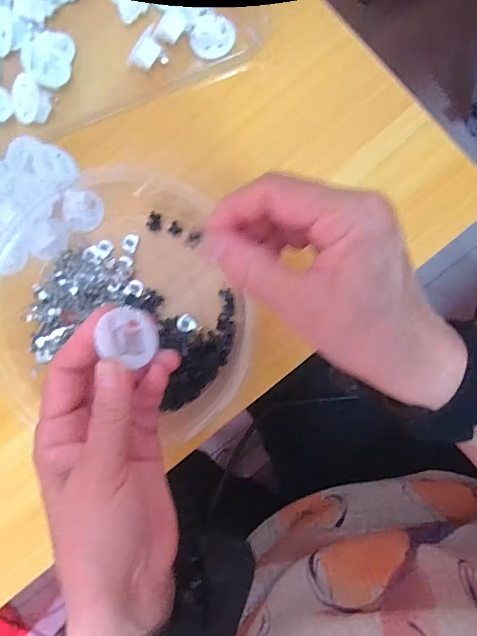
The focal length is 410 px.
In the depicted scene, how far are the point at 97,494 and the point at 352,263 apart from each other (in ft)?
0.504

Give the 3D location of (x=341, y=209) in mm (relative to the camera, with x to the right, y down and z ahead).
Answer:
(43, -46, 173)

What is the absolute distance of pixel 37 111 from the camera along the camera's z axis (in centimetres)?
30.5

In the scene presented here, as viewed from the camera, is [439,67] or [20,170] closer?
[20,170]

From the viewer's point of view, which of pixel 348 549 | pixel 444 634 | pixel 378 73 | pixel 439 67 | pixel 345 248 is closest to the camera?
pixel 345 248

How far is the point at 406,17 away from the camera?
0.766 metres

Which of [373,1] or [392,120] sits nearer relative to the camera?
[392,120]

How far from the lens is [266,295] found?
0.191 metres

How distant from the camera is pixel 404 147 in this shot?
303 millimetres

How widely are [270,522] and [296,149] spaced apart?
0.314 metres

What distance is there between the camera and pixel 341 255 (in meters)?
0.175

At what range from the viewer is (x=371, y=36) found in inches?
32.34

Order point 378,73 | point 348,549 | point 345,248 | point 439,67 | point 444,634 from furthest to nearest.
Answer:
point 439,67
point 378,73
point 348,549
point 444,634
point 345,248

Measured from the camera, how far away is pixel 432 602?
9.44 inches

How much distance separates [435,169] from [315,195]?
0.173 metres

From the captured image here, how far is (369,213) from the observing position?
17.0cm

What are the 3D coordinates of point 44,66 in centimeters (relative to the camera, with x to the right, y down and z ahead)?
(-14.3, -18.6, 30.3)

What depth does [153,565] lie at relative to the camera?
204 mm

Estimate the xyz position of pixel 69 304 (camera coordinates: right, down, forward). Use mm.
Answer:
(-127, -10, 307)

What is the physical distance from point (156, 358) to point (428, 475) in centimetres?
26.5

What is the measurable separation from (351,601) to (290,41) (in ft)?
1.271

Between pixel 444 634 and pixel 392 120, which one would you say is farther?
pixel 392 120

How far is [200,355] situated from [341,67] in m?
0.240
